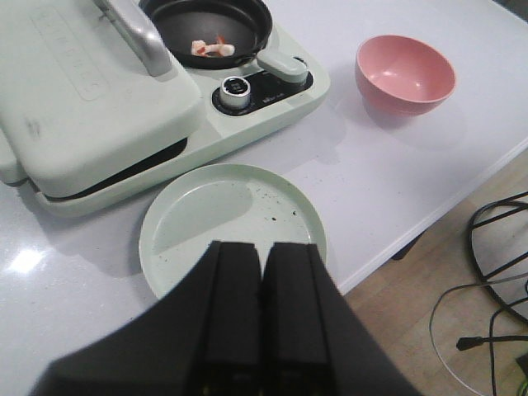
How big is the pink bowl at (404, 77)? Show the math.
Physical span ~ 13.4 cm
Opposite edges: (355, 75), (454, 75)
Span in the image = 454 - 355 = 99 px
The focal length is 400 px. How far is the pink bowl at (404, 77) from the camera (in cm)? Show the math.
Distance = focal length * physical span / span in the image = 400 * 13.4 / 99 = 54.1 cm
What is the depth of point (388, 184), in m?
0.493
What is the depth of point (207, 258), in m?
0.102
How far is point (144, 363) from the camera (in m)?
0.064
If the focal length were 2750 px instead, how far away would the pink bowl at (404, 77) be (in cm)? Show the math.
Distance = focal length * physical span / span in the image = 2750 * 13.4 / 99 = 372.2 cm
